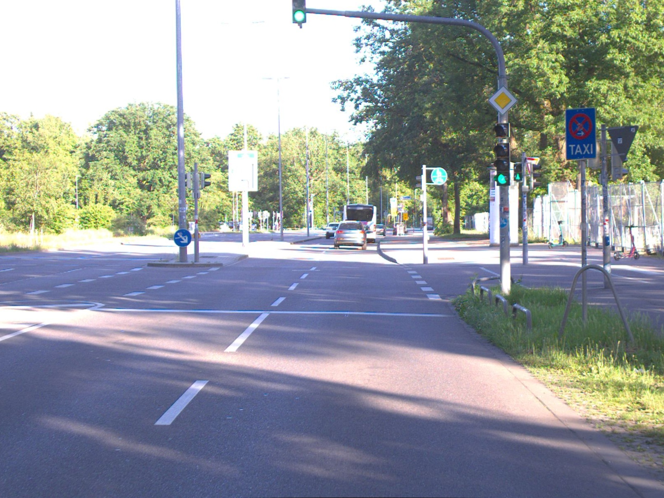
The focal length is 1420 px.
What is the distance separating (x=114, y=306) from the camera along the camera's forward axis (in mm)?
24259

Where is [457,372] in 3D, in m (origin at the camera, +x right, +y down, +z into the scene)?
(1.29, 1.25, 14.59)

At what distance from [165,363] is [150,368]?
1.76 feet

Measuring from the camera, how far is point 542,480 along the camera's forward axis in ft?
28.2

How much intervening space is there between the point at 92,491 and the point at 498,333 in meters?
11.2

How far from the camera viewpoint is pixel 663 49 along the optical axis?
70418 millimetres

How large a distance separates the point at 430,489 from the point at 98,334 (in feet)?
36.0

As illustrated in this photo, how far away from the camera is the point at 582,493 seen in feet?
27.1

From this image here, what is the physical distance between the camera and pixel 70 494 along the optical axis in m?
7.96

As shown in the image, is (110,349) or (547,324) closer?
(110,349)

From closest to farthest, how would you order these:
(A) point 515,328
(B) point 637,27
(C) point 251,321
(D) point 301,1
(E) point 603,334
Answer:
1. (E) point 603,334
2. (A) point 515,328
3. (C) point 251,321
4. (D) point 301,1
5. (B) point 637,27

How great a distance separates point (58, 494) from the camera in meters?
7.92

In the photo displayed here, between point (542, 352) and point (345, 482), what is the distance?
26.0ft

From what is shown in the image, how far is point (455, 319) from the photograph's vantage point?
22.3m

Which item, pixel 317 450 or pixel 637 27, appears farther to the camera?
pixel 637 27

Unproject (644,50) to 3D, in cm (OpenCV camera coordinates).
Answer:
(1575, -997, 7142)

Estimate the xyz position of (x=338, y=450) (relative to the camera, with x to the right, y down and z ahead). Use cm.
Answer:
(5, 134, 954)

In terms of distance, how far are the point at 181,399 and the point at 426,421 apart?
232 centimetres

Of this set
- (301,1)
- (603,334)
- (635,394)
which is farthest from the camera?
(301,1)

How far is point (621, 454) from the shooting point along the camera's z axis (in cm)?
953

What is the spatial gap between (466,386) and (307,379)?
157cm

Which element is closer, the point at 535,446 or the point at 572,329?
the point at 535,446

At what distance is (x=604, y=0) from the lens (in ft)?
243
